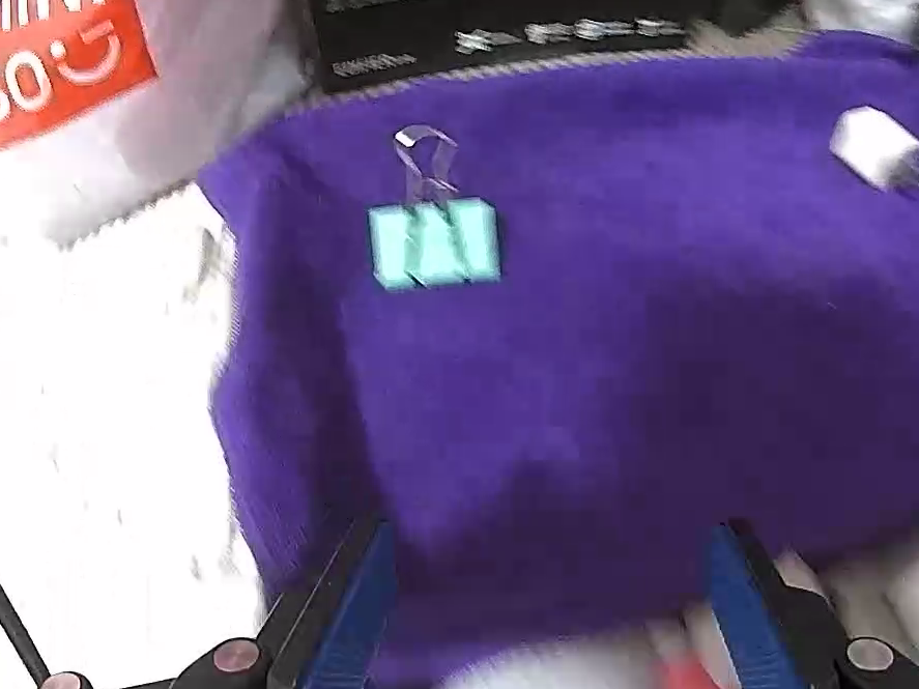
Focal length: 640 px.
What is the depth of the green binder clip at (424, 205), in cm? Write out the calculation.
Actual size ≈ 4.1 cm
Opposite edges: (369, 211), (483, 200)
Size in pixels = √((483 - 369)² + (211 - 200)²) = 115 px
Depth = focal length · actual size / size in pixels = 640 · 4.1 / 115 = 22.8 cm
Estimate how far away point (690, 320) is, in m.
0.22
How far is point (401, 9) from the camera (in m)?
0.27
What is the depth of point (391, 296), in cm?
22.3
